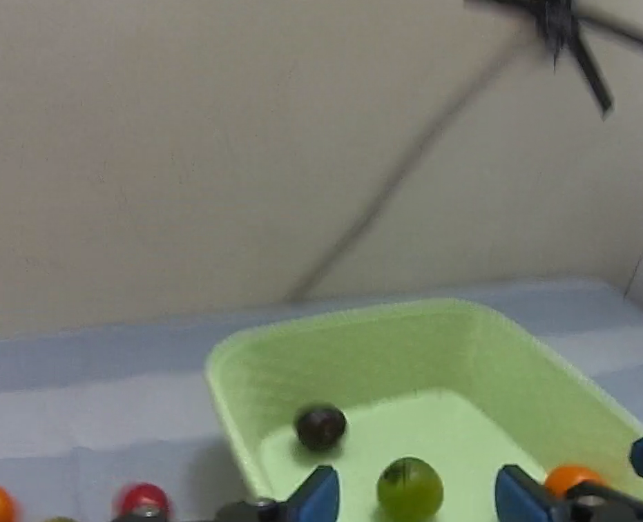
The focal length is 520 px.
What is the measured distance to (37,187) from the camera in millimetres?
292

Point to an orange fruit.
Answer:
(571, 479)

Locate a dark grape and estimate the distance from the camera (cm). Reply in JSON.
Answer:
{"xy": [320, 426], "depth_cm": 23.7}

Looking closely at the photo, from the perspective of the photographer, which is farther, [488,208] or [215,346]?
[488,208]

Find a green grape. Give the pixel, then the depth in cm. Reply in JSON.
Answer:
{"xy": [409, 489], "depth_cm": 19.9}

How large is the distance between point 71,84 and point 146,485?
23.0cm

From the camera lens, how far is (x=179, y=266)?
1.153 ft

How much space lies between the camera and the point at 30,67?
0.26 metres

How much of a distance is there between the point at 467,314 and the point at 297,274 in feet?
0.48

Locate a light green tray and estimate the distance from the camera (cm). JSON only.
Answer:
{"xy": [343, 338], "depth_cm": 26.4}

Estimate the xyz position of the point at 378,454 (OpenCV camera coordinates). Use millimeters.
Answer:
(27, 98, 248)

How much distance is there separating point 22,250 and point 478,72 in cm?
34.5

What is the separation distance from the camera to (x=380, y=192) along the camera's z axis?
38.4 cm

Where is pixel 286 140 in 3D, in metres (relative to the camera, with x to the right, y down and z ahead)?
(-0.025, -0.081, 0.341)

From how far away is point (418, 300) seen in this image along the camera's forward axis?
0.43 m

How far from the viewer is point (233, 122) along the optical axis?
0.32 meters

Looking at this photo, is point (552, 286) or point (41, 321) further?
point (552, 286)

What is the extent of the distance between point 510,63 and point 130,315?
0.34 meters

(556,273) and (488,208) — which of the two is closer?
(488,208)

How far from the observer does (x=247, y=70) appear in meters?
0.31

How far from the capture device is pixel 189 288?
361 millimetres
